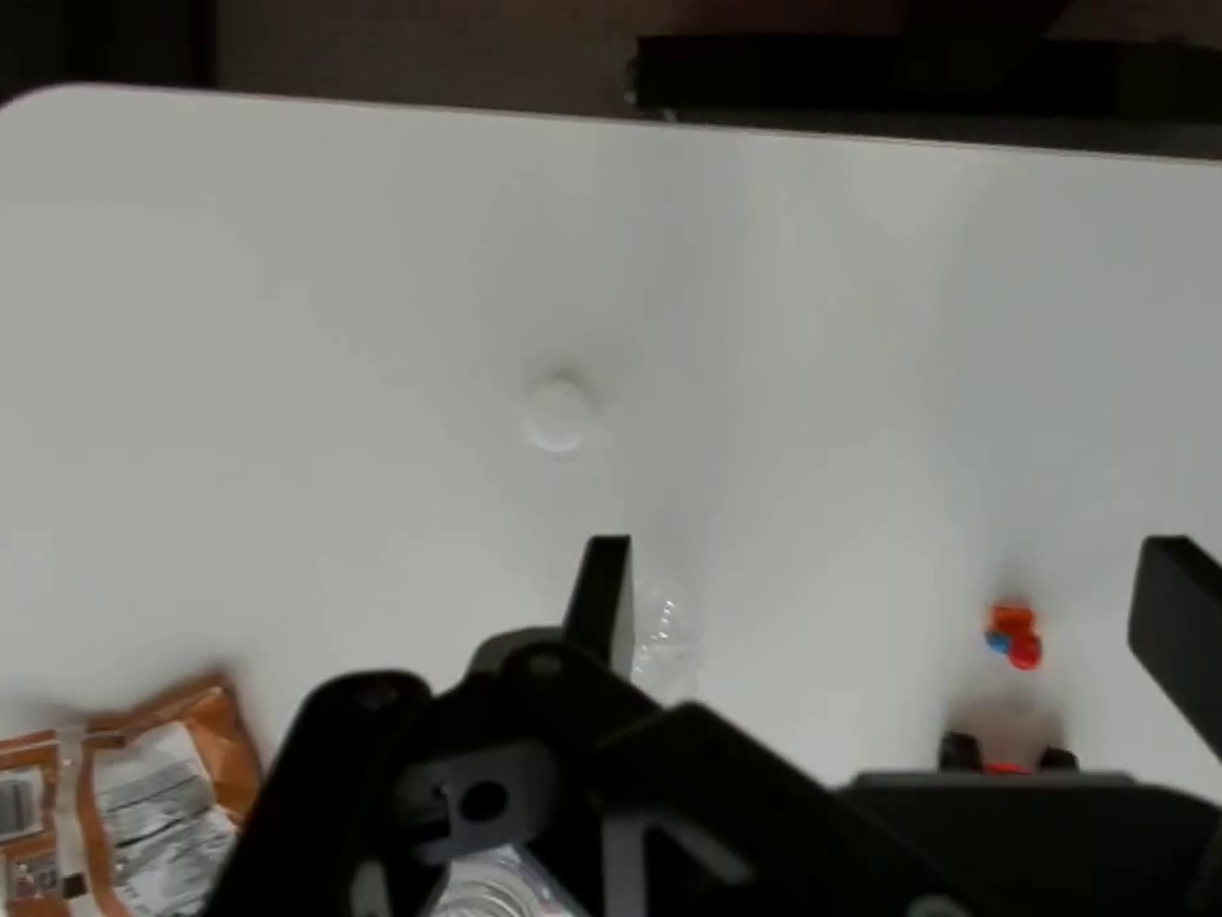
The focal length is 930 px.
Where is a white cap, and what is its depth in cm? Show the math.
Pixel: (556, 415)
Edges: (537, 446), (577, 382)
Apparent size = √((577 − 537)² + (446 − 382)²) = 75 px
Actual size ≈ 3.3 cm
Depth = focal length × actual size ÷ apparent size = 930 × 3.3 ÷ 75 = 40.9 cm
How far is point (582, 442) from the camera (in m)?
0.395
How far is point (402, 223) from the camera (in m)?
0.387
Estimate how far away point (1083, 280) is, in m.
0.358
